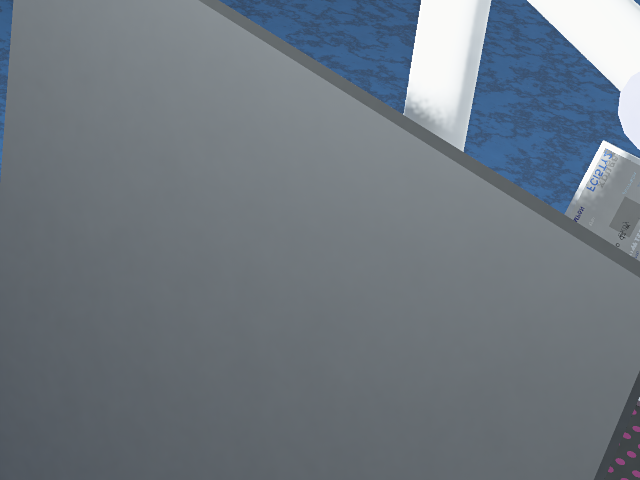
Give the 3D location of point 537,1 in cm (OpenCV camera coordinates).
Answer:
(24.9, -27.3, 140.3)

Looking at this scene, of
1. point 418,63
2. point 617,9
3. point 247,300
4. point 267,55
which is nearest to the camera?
point 267,55

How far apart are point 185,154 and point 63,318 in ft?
1.167

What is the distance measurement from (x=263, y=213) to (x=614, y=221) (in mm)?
928

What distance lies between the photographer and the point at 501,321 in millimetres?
971

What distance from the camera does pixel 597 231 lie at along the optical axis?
193.8 centimetres

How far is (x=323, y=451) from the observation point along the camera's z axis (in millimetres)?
1172

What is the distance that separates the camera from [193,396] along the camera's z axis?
1310 mm

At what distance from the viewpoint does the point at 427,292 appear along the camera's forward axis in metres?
1.022

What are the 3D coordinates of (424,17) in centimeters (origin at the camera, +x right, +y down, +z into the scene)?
(12.5, -26.6, 146.6)

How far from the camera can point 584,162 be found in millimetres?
4080

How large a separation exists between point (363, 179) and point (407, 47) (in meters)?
3.667

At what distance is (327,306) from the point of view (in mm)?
1118

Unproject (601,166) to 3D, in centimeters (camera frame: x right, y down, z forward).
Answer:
(44.5, -11.6, 194.0)

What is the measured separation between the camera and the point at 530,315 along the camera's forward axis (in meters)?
0.948

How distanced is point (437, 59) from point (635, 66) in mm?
233

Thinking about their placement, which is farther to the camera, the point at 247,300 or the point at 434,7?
the point at 434,7

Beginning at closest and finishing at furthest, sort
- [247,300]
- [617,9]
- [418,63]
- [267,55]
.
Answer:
1. [267,55]
2. [247,300]
3. [617,9]
4. [418,63]

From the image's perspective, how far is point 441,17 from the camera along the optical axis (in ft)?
4.745

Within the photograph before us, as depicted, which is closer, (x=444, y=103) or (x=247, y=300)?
(x=247, y=300)

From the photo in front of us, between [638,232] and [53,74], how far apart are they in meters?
0.973

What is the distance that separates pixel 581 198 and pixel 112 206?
892 millimetres
